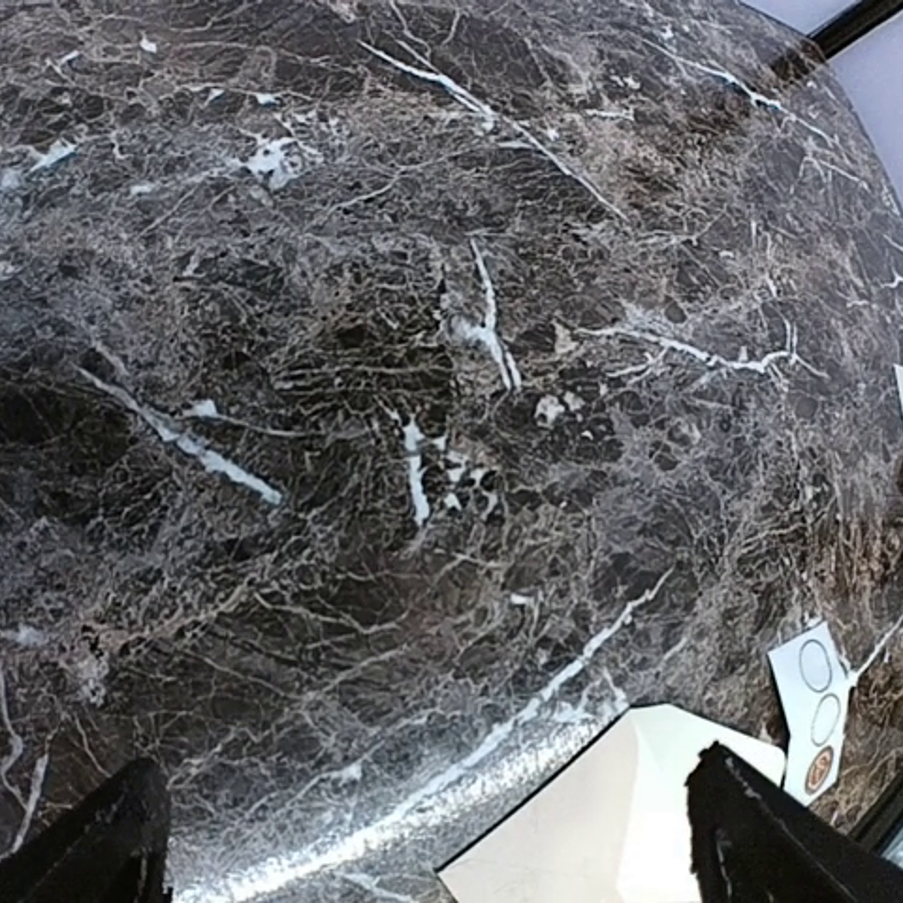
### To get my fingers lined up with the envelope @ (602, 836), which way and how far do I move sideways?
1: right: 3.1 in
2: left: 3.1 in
1

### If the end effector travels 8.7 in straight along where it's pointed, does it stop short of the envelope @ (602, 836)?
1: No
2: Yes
1

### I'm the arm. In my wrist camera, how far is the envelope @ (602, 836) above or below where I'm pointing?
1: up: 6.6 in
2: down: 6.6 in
2

